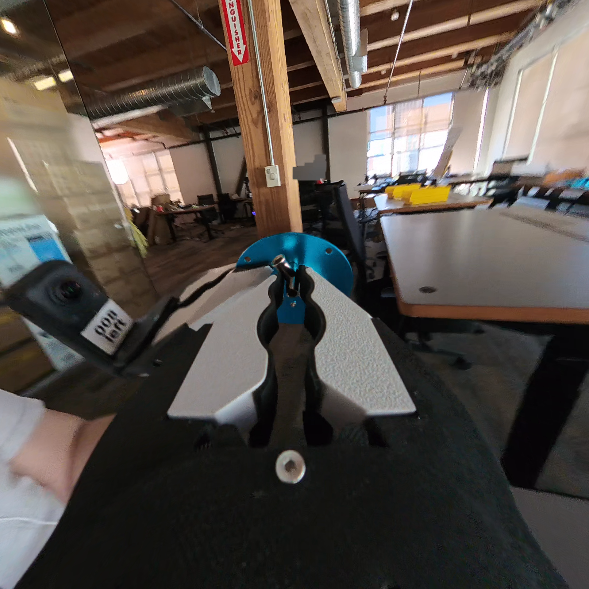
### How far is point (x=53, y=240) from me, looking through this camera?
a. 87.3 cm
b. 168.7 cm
b

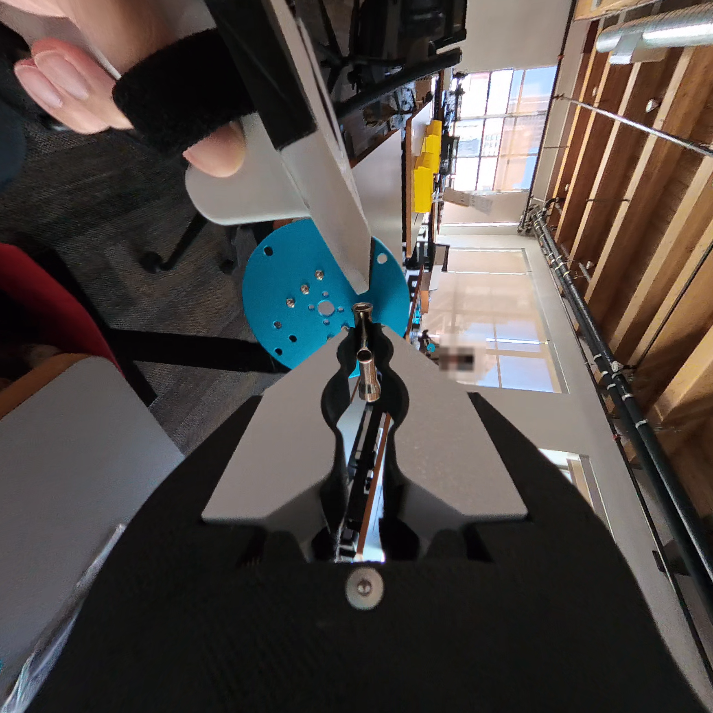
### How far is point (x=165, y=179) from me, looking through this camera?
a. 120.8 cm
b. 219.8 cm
a

